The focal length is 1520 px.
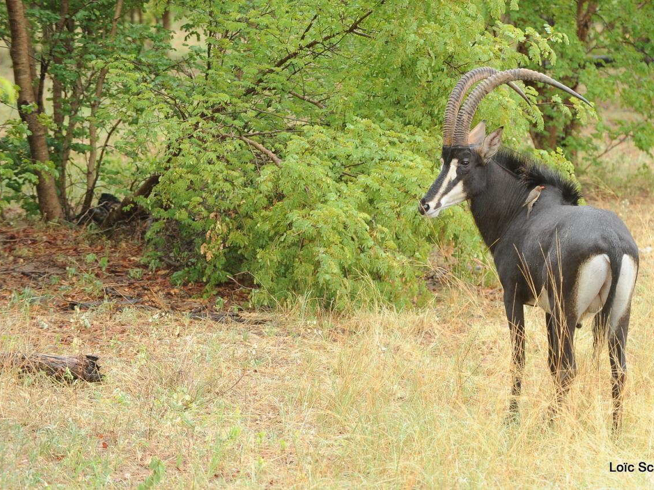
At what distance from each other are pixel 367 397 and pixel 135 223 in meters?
9.79

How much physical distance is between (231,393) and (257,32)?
651 cm

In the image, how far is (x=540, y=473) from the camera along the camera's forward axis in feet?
27.1

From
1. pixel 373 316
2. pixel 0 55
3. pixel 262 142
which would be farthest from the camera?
pixel 0 55

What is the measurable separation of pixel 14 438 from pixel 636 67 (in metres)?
17.9

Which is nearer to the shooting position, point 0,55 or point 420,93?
point 420,93

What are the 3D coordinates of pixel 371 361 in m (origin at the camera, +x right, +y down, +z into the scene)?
(0.33, 0.88, 11.44)

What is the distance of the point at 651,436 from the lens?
8.67 m

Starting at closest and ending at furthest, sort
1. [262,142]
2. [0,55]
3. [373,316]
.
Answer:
[373,316], [262,142], [0,55]

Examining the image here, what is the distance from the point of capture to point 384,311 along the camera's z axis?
1406cm

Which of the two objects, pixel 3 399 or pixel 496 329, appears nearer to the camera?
pixel 3 399

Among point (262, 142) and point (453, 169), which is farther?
point (262, 142)

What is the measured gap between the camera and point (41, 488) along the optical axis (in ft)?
25.5

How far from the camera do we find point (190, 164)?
48.3 ft

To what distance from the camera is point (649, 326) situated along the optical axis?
13333 millimetres

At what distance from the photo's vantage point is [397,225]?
47.2 feet

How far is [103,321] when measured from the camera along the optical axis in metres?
13.8

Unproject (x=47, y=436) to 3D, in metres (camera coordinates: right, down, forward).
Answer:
(-1.63, 1.12, 8.89)

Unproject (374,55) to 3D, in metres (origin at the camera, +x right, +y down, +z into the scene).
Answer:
(0.51, -2.03, 16.31)

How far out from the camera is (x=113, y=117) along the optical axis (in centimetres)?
1604

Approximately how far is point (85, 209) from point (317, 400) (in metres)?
9.99

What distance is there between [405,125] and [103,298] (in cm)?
375

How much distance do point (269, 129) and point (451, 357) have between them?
485 centimetres
